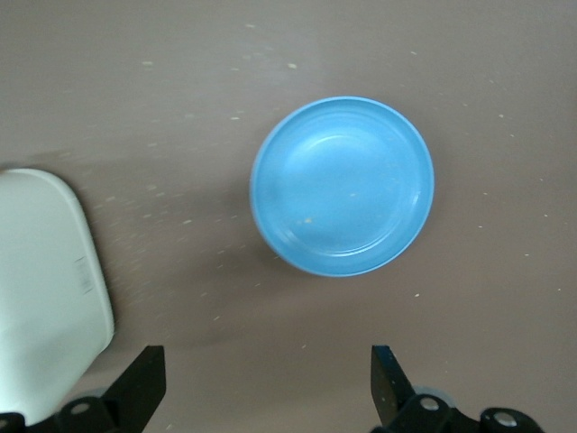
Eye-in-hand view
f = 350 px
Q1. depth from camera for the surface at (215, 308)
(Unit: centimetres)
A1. approx. 43.5 cm

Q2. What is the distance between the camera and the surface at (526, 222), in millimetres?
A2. approx. 429 mm

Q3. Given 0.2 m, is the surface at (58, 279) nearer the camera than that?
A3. no

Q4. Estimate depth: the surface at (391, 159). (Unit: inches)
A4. approx. 15.3 in

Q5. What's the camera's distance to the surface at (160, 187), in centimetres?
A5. approx. 39.1 cm

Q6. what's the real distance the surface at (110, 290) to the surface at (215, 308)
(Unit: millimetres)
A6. approx. 128 mm

